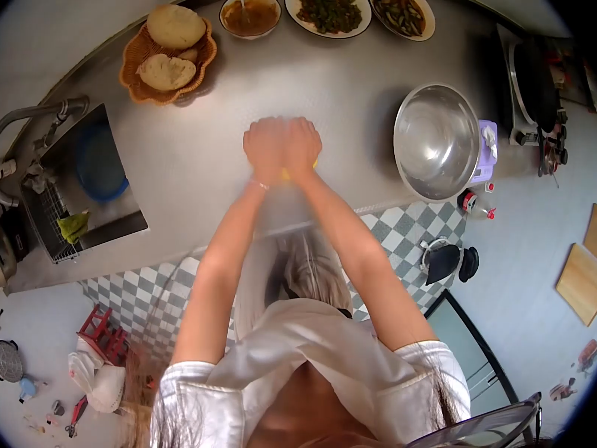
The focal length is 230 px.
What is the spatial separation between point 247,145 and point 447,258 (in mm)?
1602

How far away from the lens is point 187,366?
202 mm

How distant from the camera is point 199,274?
291 millimetres

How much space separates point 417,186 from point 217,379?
536 millimetres

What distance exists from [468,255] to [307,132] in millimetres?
1521

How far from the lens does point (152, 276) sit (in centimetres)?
153.3

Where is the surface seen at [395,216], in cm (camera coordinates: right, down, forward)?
(64.7, -5.2, 144.1)

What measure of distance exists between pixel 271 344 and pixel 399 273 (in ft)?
5.39

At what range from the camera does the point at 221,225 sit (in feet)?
1.16

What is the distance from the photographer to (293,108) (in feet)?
3.63

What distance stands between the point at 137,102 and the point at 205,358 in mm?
459

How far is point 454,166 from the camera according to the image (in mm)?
487

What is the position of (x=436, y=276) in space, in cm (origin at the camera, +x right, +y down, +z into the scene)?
(103.8, 38.6, 145.8)

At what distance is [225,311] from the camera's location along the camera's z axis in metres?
0.29

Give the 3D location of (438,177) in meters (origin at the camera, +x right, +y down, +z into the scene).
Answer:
(0.363, -0.119, 0.506)

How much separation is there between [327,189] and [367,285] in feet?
0.59

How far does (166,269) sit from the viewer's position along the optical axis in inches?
58.08

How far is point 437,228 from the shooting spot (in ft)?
5.05
